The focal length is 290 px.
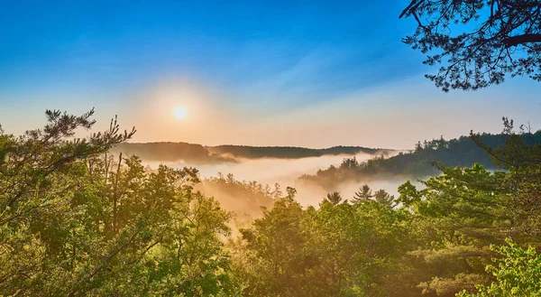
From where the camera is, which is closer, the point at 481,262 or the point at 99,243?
the point at 99,243

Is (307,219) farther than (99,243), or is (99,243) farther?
(307,219)

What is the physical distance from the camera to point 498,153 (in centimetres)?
1007

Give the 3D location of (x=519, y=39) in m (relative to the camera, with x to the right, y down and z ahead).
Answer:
(4.55, -1.99, 5.32)

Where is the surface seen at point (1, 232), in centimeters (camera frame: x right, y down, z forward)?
(-514, 160, 557)

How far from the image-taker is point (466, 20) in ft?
19.3

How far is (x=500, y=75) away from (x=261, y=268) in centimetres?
2135

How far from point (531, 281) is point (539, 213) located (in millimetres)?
3230

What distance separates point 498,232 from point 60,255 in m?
19.9

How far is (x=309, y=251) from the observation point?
930 inches

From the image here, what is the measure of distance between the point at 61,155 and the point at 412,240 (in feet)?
92.1

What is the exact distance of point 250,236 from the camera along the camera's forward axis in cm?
2514

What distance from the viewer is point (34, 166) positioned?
6.81 meters

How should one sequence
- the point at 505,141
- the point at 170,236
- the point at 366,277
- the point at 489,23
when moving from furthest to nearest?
1. the point at 366,277
2. the point at 170,236
3. the point at 505,141
4. the point at 489,23

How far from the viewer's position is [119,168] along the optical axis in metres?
15.5

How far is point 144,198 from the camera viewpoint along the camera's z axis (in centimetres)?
1510

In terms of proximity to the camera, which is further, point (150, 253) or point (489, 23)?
point (150, 253)

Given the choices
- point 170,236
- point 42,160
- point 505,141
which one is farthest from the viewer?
point 170,236

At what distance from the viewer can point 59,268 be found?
6.48m

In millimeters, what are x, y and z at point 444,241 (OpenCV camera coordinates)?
(13516, 7232, 22688)

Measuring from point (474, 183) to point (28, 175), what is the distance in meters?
16.8

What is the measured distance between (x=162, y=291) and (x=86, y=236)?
252cm

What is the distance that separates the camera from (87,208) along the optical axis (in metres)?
11.6
